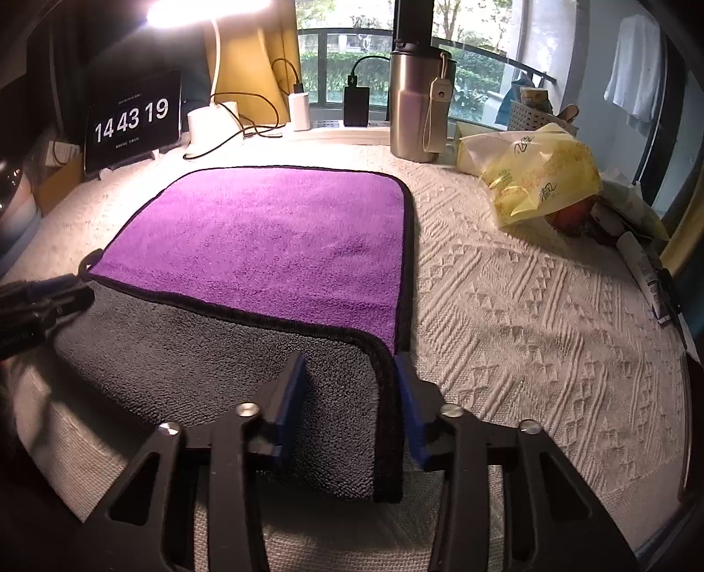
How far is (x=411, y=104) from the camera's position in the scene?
27.6 centimetres

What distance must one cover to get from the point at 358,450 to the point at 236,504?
64 millimetres

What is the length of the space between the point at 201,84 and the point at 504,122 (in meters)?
0.57

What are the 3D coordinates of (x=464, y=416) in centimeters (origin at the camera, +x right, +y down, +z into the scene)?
(3.6, 4.0, 7.1)

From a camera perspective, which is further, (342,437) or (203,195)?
(203,195)

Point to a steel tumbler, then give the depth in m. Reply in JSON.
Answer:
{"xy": [418, 101], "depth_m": 0.269}

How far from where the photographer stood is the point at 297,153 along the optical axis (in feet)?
1.12

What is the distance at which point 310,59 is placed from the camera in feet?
5.35

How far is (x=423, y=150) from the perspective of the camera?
31.9 centimetres

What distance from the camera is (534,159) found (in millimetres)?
180

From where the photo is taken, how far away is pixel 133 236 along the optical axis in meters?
0.21

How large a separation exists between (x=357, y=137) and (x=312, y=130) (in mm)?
70

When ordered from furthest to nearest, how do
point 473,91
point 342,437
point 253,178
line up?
point 473,91
point 253,178
point 342,437

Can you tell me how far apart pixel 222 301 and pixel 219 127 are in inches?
14.86

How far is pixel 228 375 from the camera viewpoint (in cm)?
11.8

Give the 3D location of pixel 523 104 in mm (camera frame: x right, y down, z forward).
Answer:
(268, -281, 278)

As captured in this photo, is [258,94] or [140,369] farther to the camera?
[258,94]

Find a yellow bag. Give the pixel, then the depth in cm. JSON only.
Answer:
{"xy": [541, 175], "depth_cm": 17.8}

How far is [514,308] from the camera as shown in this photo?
0.16 m
